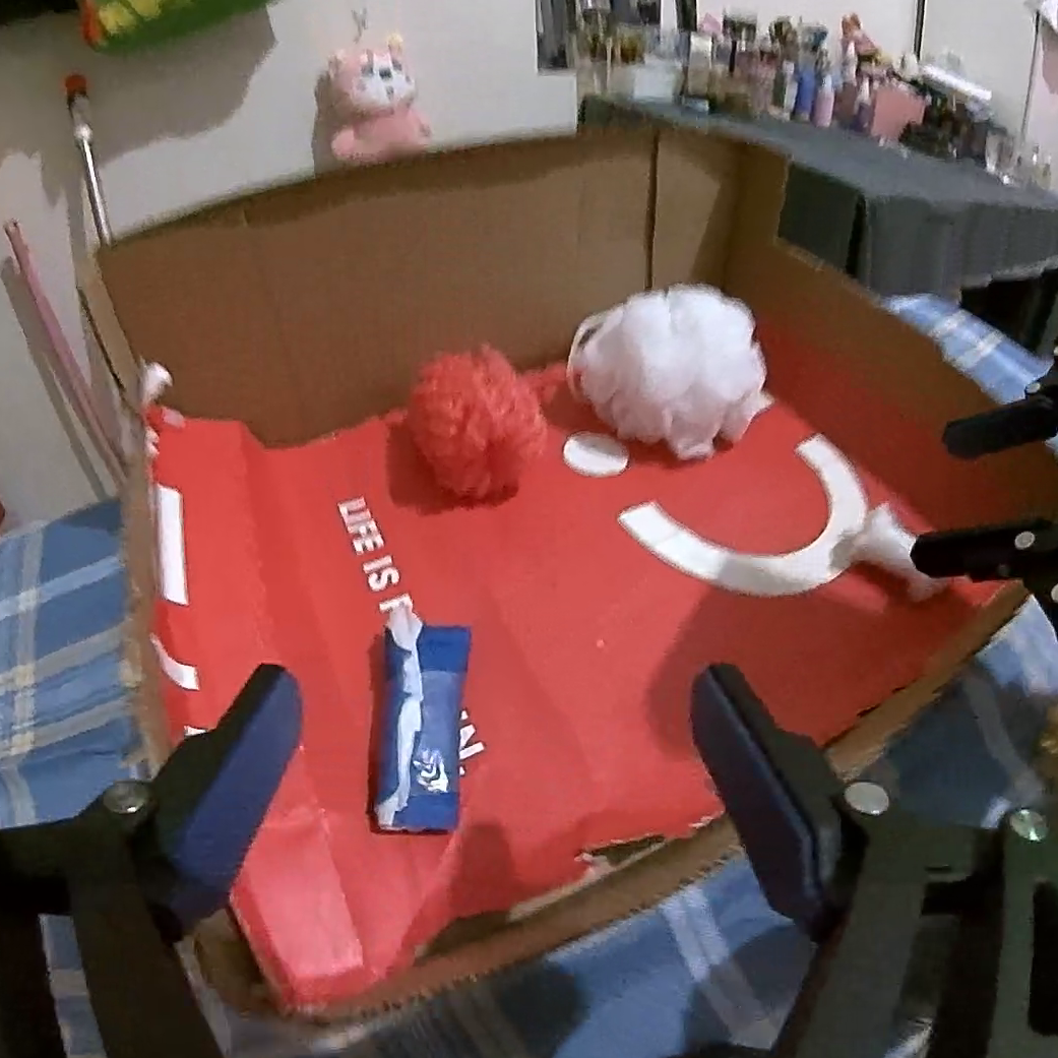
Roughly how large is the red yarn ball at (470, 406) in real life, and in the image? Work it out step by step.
True size ≈ 7.0 cm
Endpoints: (444, 354), (512, 491)
Size in the image = √((512 - 444)² + (491 - 354)²) = 153 px
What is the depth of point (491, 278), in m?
0.308
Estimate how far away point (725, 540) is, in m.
0.263
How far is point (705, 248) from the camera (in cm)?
34.8
